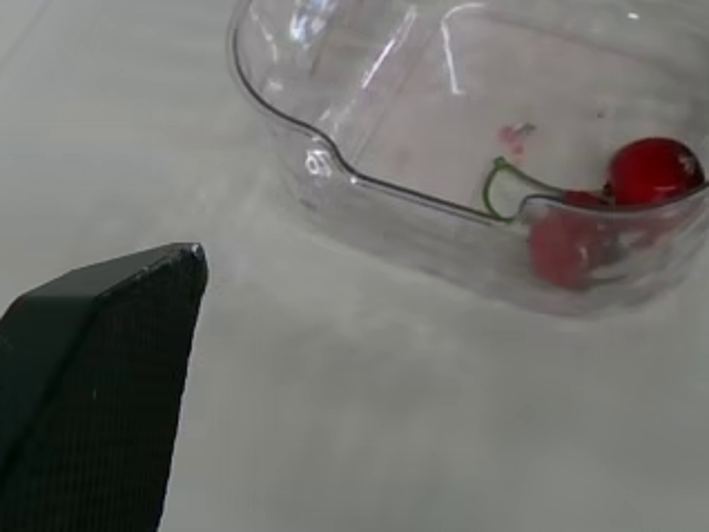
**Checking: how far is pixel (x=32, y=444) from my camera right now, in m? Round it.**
0.06

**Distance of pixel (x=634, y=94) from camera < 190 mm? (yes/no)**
no

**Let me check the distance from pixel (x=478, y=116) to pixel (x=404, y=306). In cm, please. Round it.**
8

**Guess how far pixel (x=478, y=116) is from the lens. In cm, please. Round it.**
32

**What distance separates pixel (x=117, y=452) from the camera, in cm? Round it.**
8

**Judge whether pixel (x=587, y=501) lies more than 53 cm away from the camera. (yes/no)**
no

